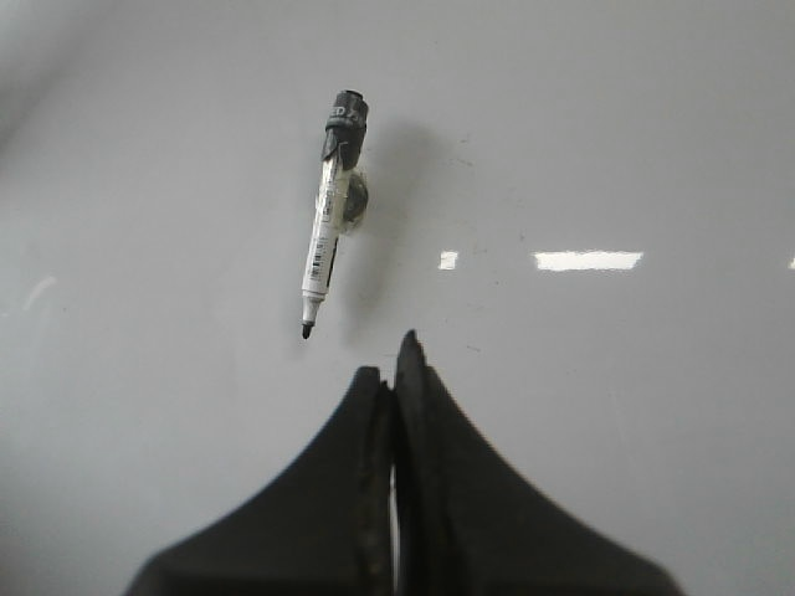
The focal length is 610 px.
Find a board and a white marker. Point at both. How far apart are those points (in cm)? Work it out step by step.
Board: pixel (621, 149), depth ≈ 35.5 cm
White marker: pixel (329, 224), depth ≈ 33.1 cm
Gap across the image ≈ 17.3 cm
Depth gap = 35.5 - 33.1 = 2.4 cm
Distance = √(gap across the image² + depth gap²) = √(17.3² + 2.4²) = 17.5 cm
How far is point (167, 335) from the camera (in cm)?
35.2
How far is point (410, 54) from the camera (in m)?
0.364
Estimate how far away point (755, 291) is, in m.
0.346
